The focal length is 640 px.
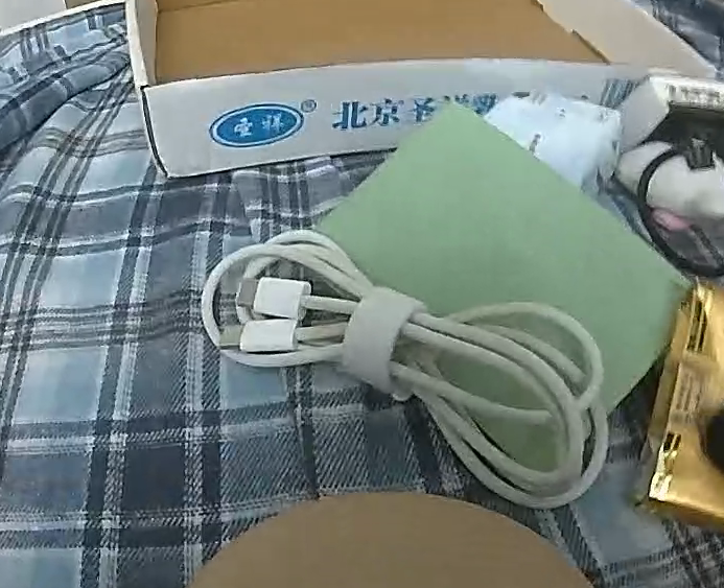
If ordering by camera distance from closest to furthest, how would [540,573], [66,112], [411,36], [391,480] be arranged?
[540,573] < [391,480] < [66,112] < [411,36]

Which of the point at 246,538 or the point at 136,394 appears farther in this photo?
the point at 136,394

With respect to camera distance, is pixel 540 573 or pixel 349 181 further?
pixel 349 181

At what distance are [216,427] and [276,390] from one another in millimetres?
19

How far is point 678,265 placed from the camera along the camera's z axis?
209 mm

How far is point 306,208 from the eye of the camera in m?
0.216

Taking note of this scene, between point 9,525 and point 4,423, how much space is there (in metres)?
0.033

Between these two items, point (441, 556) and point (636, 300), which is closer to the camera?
point (441, 556)

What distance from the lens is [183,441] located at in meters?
0.154

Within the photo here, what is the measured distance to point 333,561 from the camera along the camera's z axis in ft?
0.347

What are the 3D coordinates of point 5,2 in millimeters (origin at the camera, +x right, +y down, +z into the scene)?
(-824, -757, 1268)

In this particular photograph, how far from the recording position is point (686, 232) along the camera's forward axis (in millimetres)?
225

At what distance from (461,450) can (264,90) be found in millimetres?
134

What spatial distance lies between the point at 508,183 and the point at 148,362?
112 millimetres

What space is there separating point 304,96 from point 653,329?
0.134 m

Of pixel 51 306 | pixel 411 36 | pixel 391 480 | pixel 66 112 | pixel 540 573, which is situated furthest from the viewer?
pixel 411 36

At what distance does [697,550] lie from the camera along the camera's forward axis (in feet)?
0.443

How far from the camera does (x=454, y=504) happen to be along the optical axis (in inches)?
4.70

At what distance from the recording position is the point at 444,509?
0.387 feet

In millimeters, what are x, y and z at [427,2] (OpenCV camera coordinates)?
(39, -178, 358)

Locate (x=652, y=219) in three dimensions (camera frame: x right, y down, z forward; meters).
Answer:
(0.105, -0.032, 0.219)

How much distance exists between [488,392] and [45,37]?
0.336 m

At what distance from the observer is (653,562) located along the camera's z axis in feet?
0.436
